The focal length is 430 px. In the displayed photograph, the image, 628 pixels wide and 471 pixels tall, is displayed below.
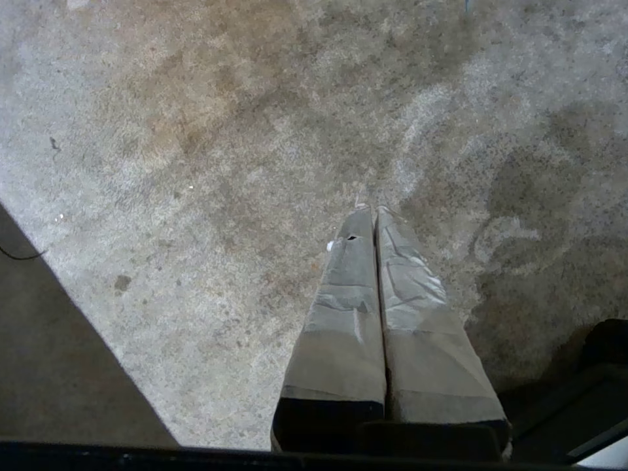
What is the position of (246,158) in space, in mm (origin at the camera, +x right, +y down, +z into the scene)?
(-82, -95, 528)

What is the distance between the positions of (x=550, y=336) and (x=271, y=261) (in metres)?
0.372

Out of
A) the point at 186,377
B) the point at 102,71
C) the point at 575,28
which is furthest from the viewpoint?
the point at 186,377

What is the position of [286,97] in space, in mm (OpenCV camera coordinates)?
(-32, -167, 514)

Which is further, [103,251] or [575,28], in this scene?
[103,251]

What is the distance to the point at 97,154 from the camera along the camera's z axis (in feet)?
1.783

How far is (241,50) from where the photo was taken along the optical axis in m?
0.512

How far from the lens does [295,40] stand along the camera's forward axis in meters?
0.505

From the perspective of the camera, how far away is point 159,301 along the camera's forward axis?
56.2 centimetres

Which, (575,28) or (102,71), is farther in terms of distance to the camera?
(102,71)

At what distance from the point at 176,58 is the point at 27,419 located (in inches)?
21.03

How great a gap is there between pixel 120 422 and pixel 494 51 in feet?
2.247

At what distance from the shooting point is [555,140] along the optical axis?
0.494m

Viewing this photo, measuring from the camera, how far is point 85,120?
1.769 ft

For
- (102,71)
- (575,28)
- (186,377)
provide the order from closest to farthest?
(575,28) < (102,71) < (186,377)

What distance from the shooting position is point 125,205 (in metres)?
0.549

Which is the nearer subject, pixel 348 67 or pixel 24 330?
pixel 348 67

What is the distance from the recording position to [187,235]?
54.7 cm

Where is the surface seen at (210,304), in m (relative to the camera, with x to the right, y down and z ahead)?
(-0.134, 0.090, 0.556)

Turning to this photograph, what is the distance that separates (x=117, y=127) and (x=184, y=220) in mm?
141

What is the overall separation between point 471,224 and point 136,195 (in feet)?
1.389

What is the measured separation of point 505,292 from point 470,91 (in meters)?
0.252

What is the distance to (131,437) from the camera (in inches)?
23.22
